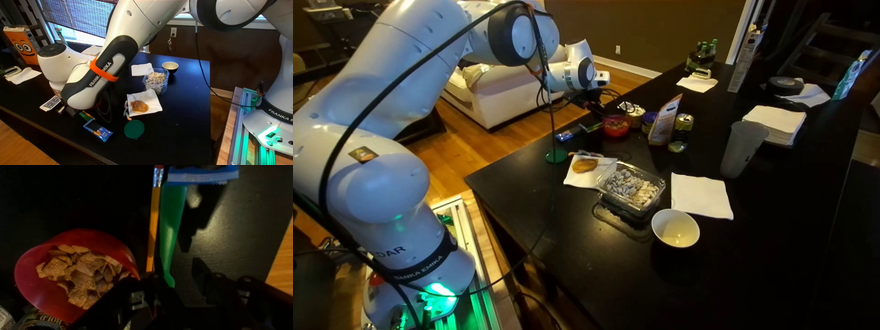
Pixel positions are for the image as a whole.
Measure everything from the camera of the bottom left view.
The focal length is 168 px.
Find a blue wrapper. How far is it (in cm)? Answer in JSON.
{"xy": [202, 175], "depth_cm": 12.0}
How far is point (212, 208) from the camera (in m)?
0.164
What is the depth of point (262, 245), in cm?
18.9
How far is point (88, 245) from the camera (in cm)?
14.9
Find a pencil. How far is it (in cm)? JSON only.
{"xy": [153, 217], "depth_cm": 16.3}
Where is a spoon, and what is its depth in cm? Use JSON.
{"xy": [170, 226], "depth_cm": 16.2}
